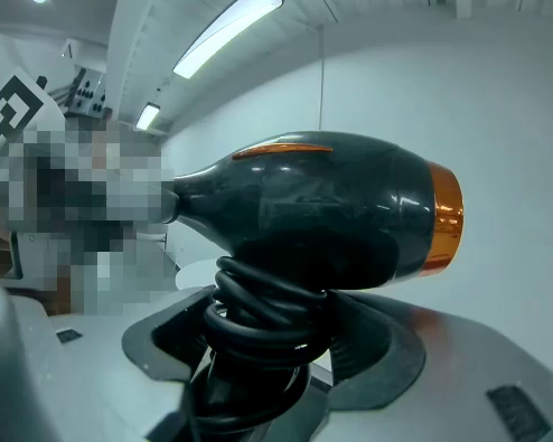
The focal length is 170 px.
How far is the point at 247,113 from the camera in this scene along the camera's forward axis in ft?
4.526

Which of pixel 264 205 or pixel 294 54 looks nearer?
pixel 264 205

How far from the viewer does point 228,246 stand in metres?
0.102

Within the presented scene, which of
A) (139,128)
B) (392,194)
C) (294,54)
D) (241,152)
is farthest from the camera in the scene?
(139,128)

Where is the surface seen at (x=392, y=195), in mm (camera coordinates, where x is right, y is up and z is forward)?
(58, 12, 75)

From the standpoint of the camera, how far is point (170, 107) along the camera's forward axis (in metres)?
2.343

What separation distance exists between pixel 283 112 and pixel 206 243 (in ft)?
4.801

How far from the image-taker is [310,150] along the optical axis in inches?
3.39

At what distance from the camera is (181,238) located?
214.6cm

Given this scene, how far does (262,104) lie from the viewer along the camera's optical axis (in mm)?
1268

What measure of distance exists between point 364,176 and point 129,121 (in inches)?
185.66

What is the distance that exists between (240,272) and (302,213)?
2.00 inches

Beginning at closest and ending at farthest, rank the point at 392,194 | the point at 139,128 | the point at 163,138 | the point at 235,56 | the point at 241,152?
the point at 392,194
the point at 241,152
the point at 235,56
the point at 139,128
the point at 163,138

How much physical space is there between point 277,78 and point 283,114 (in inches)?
16.72

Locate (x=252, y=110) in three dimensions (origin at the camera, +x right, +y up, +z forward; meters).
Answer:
(-0.215, 1.005, 1.347)

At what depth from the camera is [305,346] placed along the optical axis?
0.277ft

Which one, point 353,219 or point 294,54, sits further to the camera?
point 294,54

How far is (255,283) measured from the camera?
0.314 ft

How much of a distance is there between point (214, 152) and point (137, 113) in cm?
258.0

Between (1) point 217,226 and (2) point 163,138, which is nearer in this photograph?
(1) point 217,226

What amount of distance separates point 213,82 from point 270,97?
122.1 centimetres

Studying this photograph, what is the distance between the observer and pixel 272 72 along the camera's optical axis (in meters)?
1.203

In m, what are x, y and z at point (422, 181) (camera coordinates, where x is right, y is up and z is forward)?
(0.079, 0.020, 0.074)
